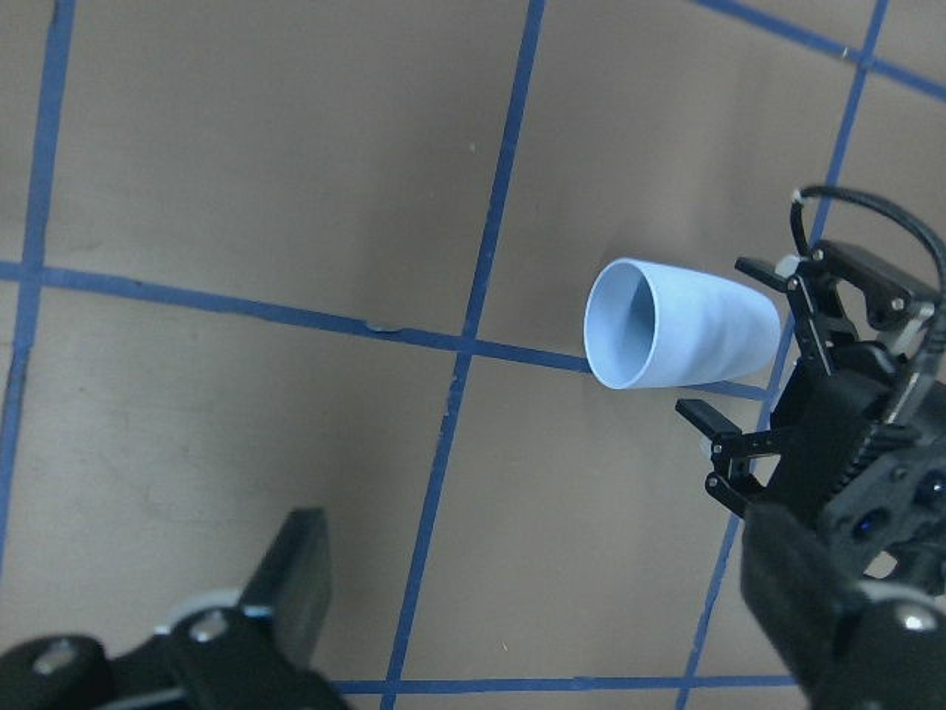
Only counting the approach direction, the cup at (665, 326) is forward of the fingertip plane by 23.5cm.
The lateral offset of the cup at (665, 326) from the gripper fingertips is 8.4cm to the right.
